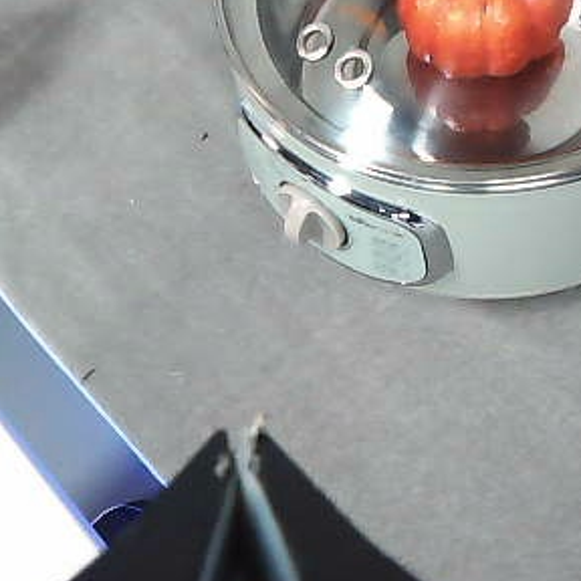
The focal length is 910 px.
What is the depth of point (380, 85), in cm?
49.9
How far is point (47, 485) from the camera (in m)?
0.489
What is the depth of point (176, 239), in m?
0.526
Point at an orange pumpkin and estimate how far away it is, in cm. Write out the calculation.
Location: (481, 17)
Edge pixels: (398, 13), (571, 2)
Apparent size = √((571 - 398)² + (13 - 2)²) = 173 px
Actual size ≈ 7.9 cm
Depth = focal length × actual size / apparent size = 910 × 7.9 / 173 = 41.6 cm
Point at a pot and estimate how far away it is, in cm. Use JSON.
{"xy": [503, 188], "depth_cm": 34.7}
